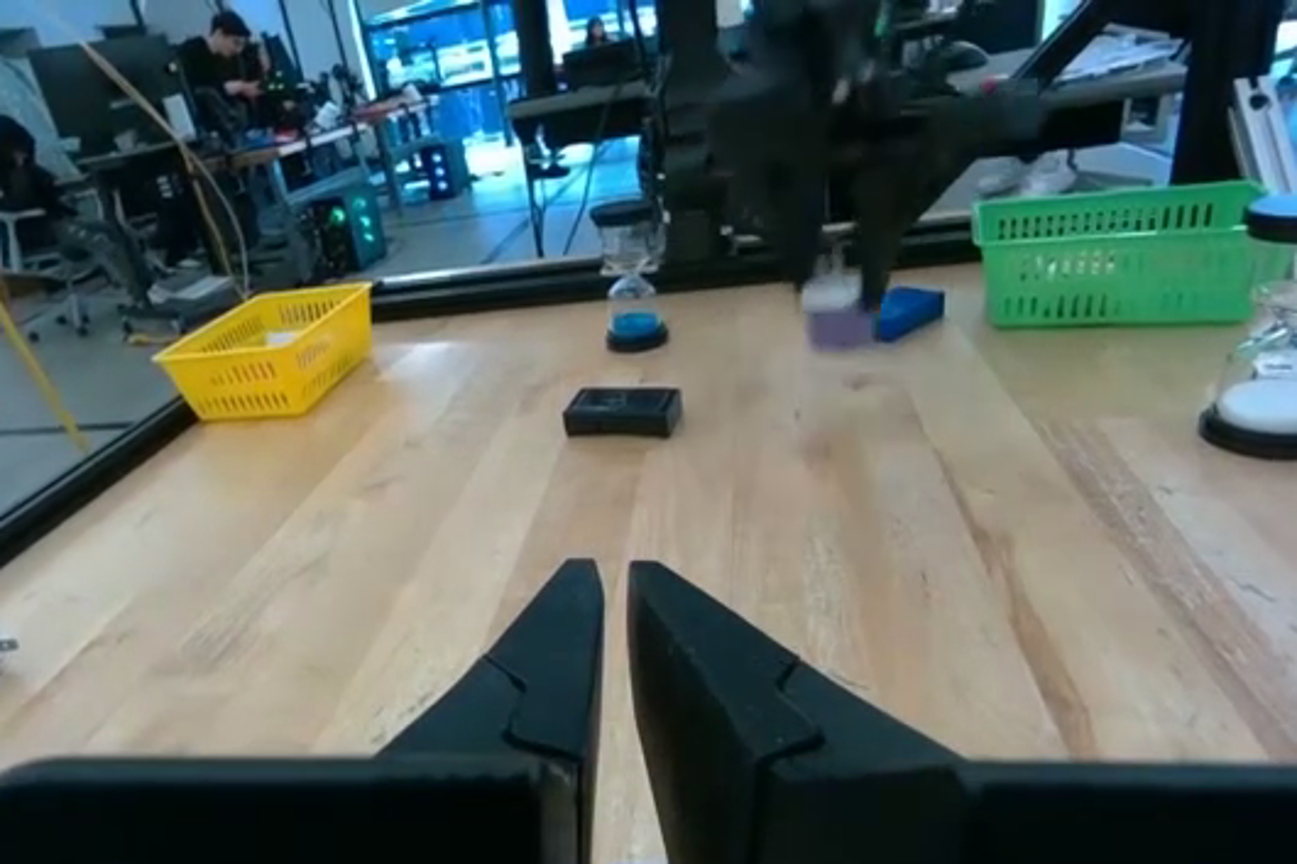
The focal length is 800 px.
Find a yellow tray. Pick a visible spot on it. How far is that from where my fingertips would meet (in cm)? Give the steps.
Where the fingertips would meet: pixel (608, 587), depth ≈ 11.0 cm
Yellow tray: pixel (265, 358), depth ≈ 53.8 cm
Ahead = object depth - fingertip depth = 53.8 - 11.0 = 42.8 cm
Right of the fingertips ≈ -19.3 cm
Down from the fingertips ≈ -8.0 cm
Distance = sqrt(ahead^2 + right^2 + down^2) = sqrt(42.8^2 + (-19.3)^2 + (-8.0)^2) = 47.6 cm
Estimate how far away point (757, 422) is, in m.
0.432
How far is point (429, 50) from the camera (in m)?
3.924
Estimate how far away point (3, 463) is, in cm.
297.4
